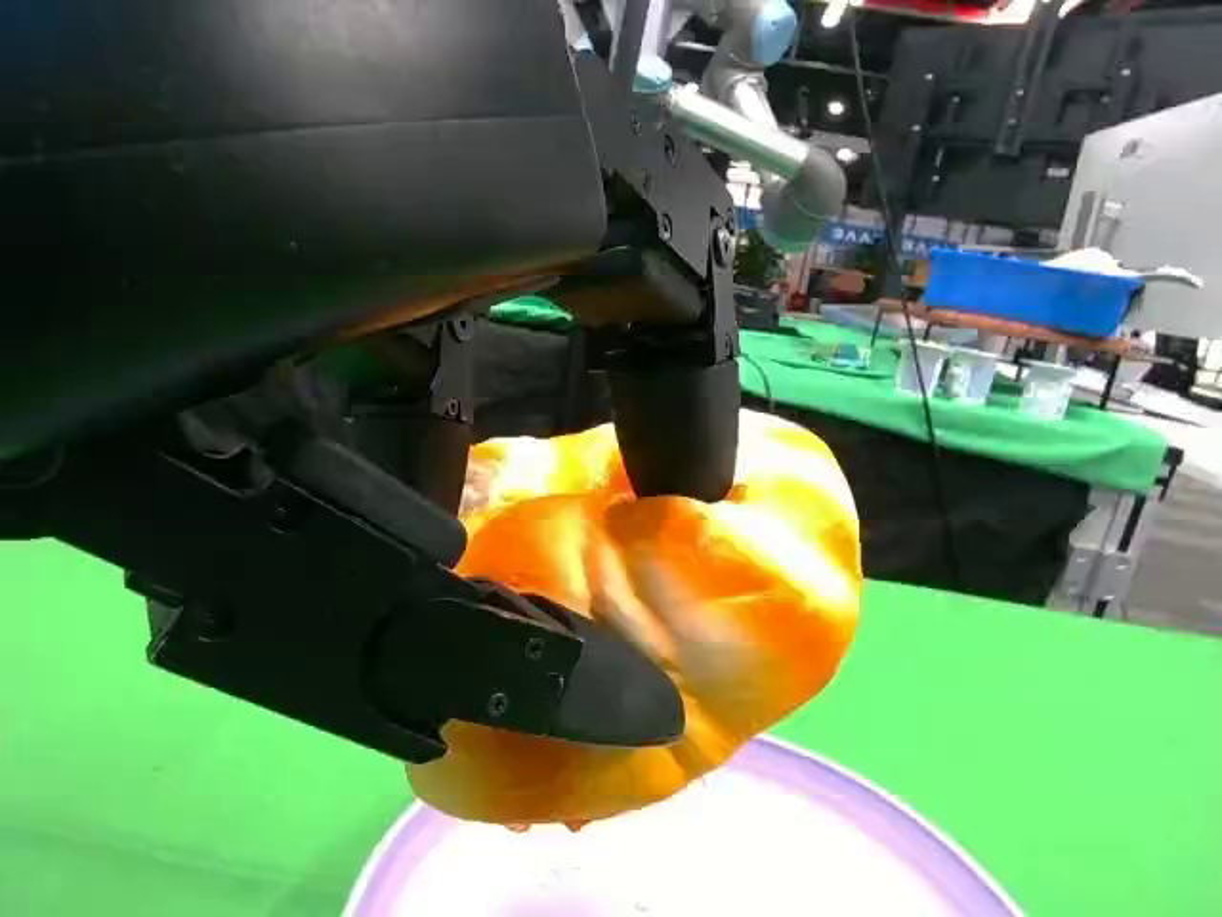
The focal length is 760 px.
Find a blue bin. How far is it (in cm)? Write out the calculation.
Position in the image: (1022, 291)
Edges: (1026, 323), (1037, 259)
Size in pixels = sqrt((1037 - 1026)^2 + (323 - 259)^2) = 65 px
Real size ≈ 7.5 cm
Distance from the camera = focal length * real size / size in pixels = 760 * 7.5 / 65 = 87.7 cm
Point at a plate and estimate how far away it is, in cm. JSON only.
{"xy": [764, 862], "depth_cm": 25.8}
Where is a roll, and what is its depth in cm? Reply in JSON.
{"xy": [745, 595], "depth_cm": 13.9}
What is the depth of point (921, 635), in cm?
46.2
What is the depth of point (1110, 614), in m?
0.857
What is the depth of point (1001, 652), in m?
0.453
